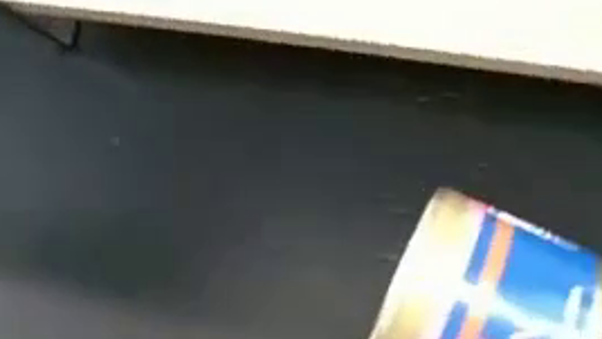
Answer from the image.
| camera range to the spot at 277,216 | 0.251 m |
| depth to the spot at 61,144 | 0.278 m |
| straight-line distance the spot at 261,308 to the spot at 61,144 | 0.102 m |
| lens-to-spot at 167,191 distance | 0.263 m |
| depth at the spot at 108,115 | 0.275 m |
